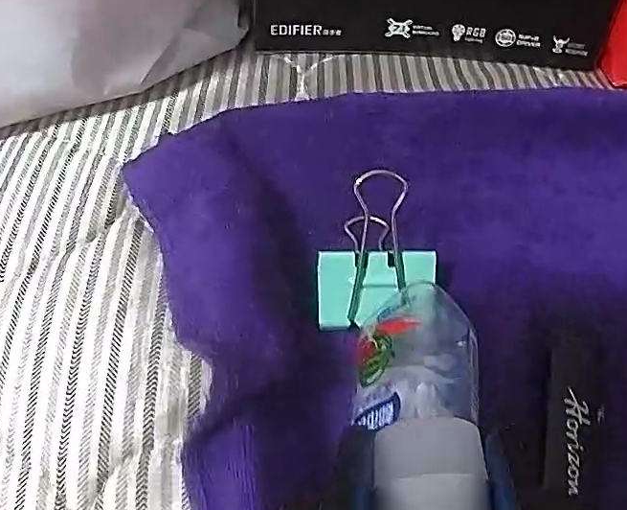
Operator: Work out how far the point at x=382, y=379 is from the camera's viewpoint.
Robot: Close to 16.2 centimeters.
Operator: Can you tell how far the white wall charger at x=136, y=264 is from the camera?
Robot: I can't answer that: there isn't a white wall charger in the photo.
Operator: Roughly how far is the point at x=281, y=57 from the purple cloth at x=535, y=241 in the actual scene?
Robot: 18.1 centimeters
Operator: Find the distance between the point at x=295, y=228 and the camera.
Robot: 22.5 centimeters from the camera.
